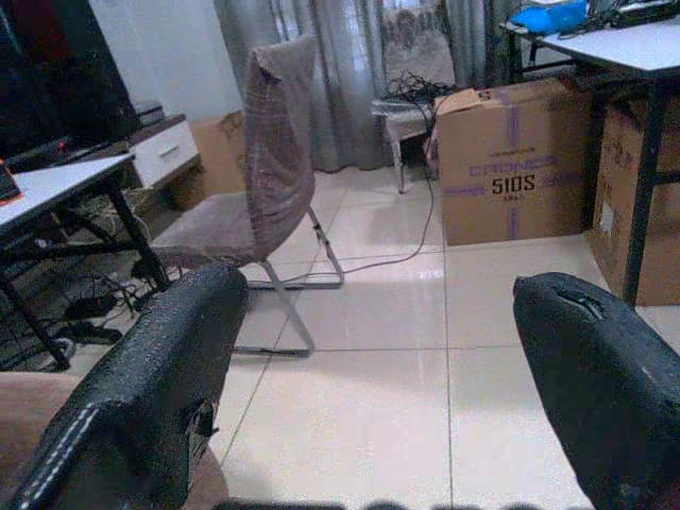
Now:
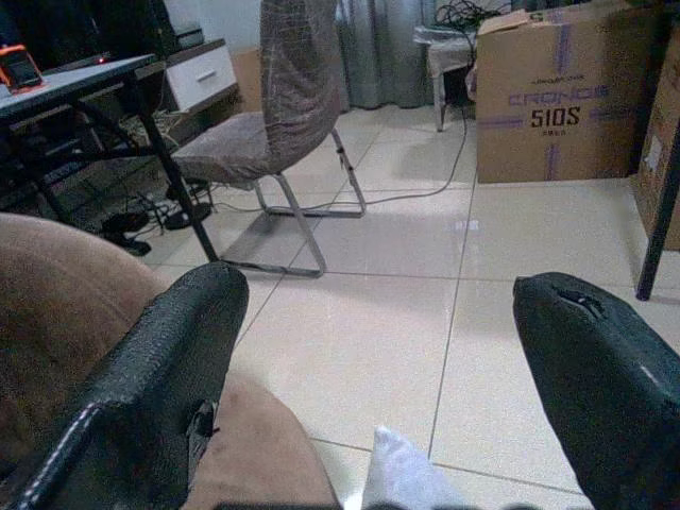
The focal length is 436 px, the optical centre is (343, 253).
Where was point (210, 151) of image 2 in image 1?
[191, 240]
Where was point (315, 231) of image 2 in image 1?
[296, 305]
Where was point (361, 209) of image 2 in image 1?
[340, 280]
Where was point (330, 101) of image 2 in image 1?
[308, 184]
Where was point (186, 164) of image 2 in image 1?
[165, 254]
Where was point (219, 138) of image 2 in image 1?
[197, 225]
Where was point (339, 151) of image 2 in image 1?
[316, 227]
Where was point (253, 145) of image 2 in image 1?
[235, 233]
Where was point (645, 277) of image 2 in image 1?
hidden
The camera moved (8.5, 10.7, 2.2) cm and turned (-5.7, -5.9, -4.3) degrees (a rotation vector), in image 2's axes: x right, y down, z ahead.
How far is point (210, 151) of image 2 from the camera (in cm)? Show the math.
Match in image 1: (191, 240)
Lens distortion: small
With the camera's turn undone = (191, 240) rotated by (5.7, 5.9, 4.3) degrees = (242, 188)
Parallax in y = 188 - 151 = 37 px
Pixels from centre = 188 - 253 = -65 px
Depth = (focal length * move down - pixels from centre * move ahead) / parallax = (436 * 10.7 - (-65) * 2.2) / 37 = (4665.2 - (-143)) / 37 = 4808.2 / 37 = 130.0 cm
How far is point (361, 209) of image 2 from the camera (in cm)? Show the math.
Match in image 1: (340, 280)
Lens distortion: small
With the camera's turn undone = (340, 280) rotated by (5.7, 5.9, 4.3) degrees = (385, 238)
Parallax in y = 238 - 209 = 29 px
Pixels from centre = 238 - 253 = -15 px
Depth = (focal length * move down - pixels from centre * move ahead) / parallax = (436 * 10.7 - (-15) * 2.2) / 29 = (4665.2 - (-33)) / 29 = 4698.2 / 29 = 162.0 cm
